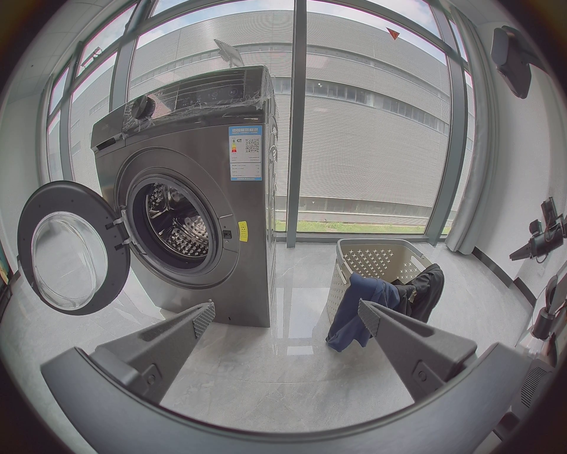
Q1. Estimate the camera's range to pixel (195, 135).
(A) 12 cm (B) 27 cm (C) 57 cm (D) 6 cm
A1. B

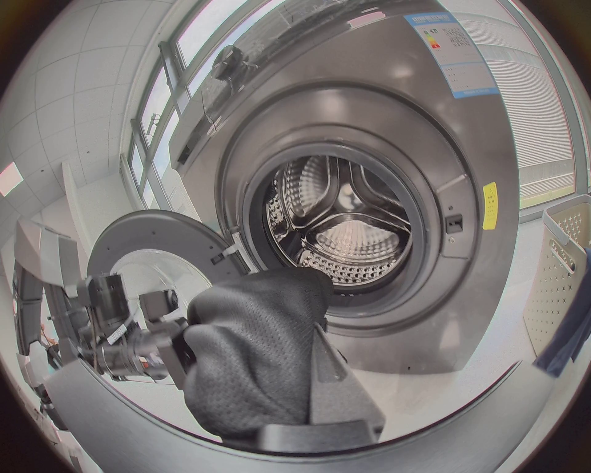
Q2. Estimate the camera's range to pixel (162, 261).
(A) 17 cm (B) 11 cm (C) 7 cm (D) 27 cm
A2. D

